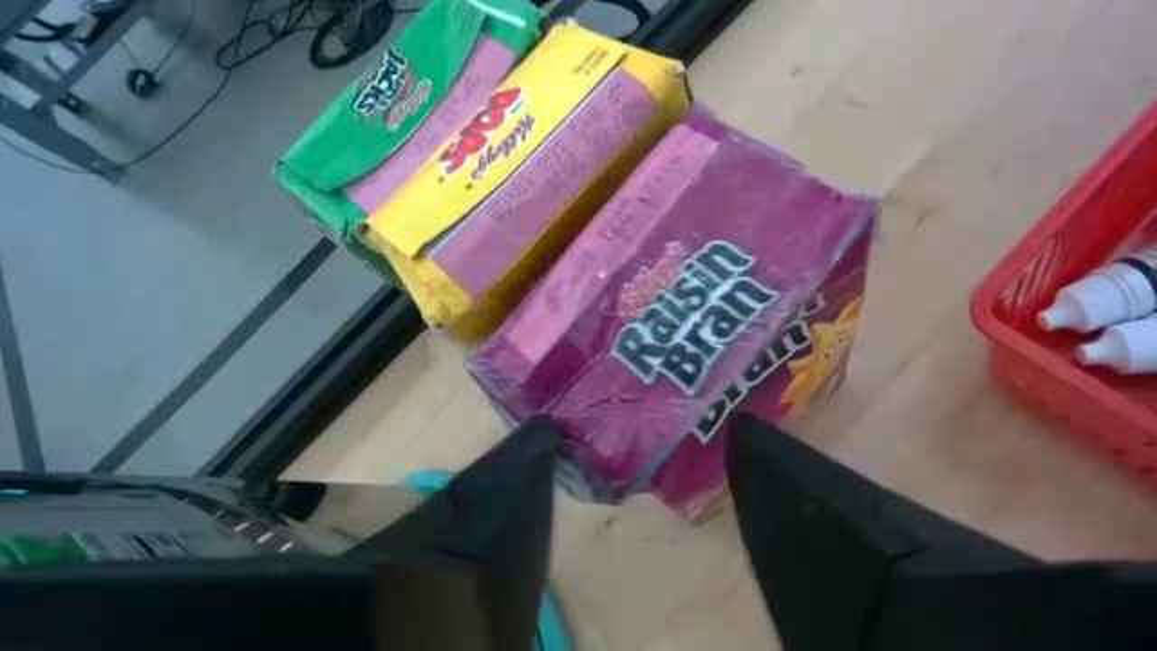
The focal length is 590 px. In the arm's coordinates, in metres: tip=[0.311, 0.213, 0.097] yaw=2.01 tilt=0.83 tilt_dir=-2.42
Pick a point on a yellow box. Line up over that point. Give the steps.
Yellow box: at (489, 214)
Spot straight below the gripper: (637, 433)
Gap right in the image ≈ -0.022 m
Gap up in the image ≈ 0.038 m
Image right, in the arm's axes = (cos(yaw), sin(yaw)) = (cos(2.01), sin(2.01)) = (-0.425, 0.905)
Image up, in the arm's axes = (-sin(yaw), cos(yaw)) = (-0.905, -0.425)
Move = gap right × image right + gap up × image up = -0.022 × (-0.425, 0.905) + 0.038 × (-0.905, -0.425) = (-0.025, -0.036) m
Goal = tip + move = (0.311, 0.213) + (-0.025, -0.036) = (0.286, 0.177) m
Distance to move = √((-0.025)² + (-0.036)²) = 0.044 m
Lined up before moving (within 0.02 m)? 0.044 ≥ 0.02, so no
